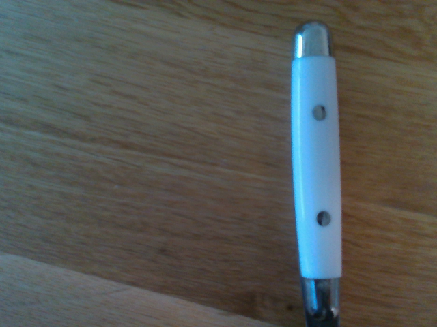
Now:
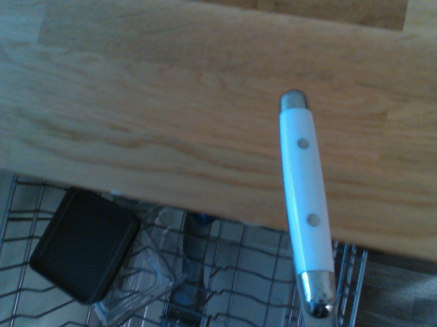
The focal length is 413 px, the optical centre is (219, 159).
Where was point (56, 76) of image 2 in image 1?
out of view
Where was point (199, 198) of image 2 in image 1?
out of view
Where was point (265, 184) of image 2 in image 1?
out of view
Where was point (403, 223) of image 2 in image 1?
out of view
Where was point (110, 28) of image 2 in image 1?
out of view
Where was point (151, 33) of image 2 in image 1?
out of view
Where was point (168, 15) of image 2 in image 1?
out of view
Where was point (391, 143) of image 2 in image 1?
out of view
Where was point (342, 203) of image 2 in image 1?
out of view
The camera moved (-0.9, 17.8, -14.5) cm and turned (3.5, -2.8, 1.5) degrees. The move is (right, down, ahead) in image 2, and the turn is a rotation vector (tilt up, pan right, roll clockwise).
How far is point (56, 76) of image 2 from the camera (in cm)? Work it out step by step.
Same point in image 1: out of view, so can't triangulate
Depth by eye ≈ 30.1 cm
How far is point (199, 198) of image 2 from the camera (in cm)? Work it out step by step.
Same point in image 1: out of view, so can't triangulate
Depth by eye ≈ 27.7 cm
